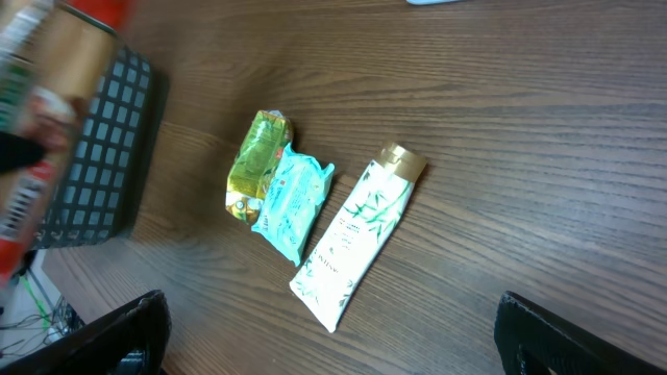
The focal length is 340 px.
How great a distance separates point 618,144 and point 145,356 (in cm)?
34.7

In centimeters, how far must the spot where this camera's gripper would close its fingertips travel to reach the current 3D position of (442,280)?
26.1

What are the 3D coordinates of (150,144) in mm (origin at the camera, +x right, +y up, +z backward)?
(-340, 79, -636)

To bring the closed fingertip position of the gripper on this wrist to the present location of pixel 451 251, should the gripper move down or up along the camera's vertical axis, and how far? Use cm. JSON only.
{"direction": "down", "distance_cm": 2.9}

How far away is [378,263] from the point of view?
14.27 inches

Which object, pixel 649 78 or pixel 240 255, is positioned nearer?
pixel 649 78

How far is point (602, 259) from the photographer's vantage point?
0.265 meters

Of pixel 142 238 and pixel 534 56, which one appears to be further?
pixel 142 238

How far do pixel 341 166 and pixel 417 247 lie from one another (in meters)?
0.132

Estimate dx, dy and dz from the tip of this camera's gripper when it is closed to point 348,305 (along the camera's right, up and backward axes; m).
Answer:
(0.020, -0.097, -0.277)

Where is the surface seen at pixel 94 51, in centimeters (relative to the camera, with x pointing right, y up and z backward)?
(-20.4, 11.6, -28.9)

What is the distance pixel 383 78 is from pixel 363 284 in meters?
0.239

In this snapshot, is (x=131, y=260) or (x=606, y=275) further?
(x=131, y=260)

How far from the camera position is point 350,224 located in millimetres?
347

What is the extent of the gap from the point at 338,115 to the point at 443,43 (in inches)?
5.68

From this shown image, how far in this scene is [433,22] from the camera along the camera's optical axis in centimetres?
37.9

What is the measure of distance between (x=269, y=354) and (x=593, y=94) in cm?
43.7

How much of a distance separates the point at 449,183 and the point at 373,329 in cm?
17.0

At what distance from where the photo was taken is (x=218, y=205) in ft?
1.685

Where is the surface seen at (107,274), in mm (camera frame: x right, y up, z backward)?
(-431, -172, -649)

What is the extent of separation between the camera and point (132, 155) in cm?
60.2

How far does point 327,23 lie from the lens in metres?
0.463

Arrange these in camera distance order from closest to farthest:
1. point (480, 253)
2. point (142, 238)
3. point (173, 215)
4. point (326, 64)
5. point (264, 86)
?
point (480, 253) → point (326, 64) → point (264, 86) → point (173, 215) → point (142, 238)

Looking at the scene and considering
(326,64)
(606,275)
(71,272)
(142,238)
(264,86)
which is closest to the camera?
(606,275)

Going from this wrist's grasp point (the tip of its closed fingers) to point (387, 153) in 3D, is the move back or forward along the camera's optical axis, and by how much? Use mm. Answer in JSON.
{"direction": "forward", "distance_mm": 236}

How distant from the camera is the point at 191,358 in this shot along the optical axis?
19.21 inches

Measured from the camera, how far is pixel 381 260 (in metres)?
0.361
